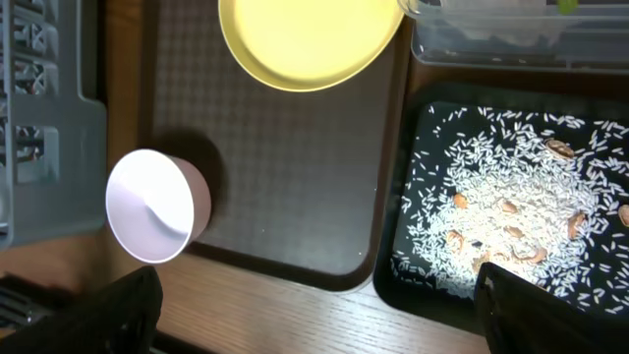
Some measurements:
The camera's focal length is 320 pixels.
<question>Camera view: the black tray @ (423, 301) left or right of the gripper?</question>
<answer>right</answer>
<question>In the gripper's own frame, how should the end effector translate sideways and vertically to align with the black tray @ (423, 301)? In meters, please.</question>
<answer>0.098 right, then 0.148 down</answer>
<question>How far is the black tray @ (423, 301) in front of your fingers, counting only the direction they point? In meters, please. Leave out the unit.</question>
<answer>0.140</answer>
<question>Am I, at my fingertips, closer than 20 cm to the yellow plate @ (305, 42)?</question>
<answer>nope</answer>
